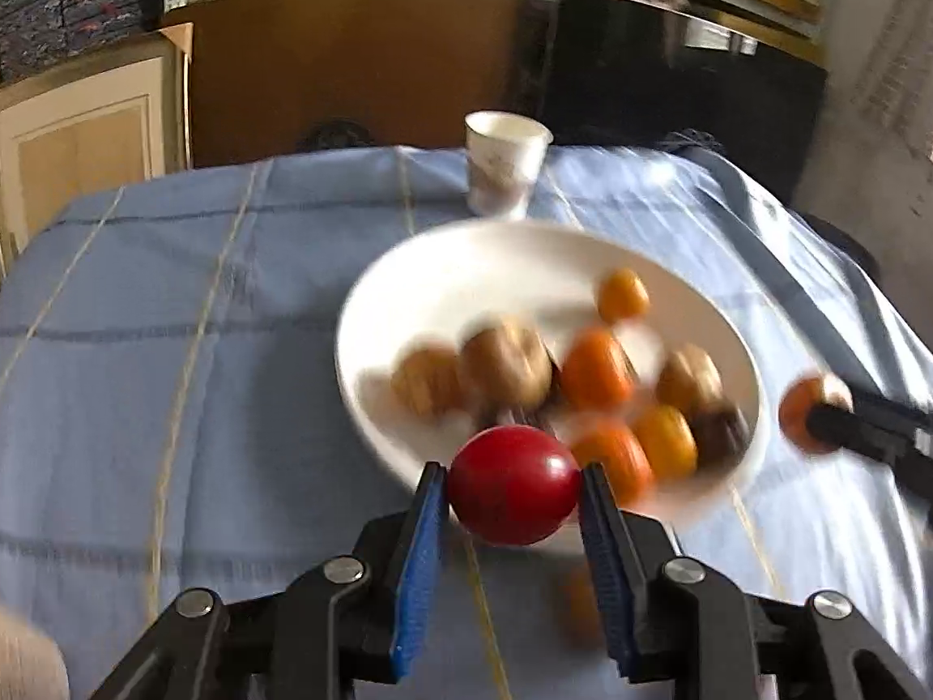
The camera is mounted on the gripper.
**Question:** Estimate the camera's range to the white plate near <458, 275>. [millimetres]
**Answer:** about 348 mm

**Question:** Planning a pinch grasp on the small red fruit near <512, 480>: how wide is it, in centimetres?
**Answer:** about 3.0 cm

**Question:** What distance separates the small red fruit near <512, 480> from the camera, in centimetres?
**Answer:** about 11.3 cm

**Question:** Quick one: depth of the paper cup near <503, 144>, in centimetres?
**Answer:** about 38.7 cm

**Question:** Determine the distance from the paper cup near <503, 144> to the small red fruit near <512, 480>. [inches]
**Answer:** about 13.4 in

